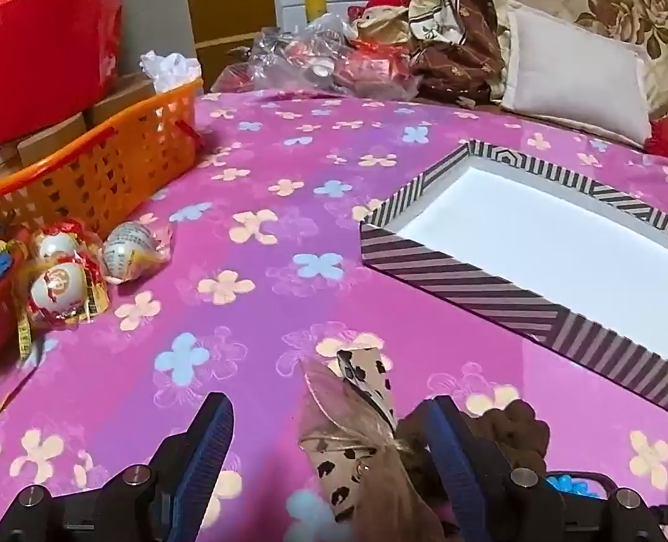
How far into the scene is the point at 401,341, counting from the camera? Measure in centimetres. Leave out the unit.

23.1

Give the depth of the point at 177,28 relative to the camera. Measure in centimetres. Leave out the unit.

114.1

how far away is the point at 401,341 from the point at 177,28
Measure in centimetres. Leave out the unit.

147.0

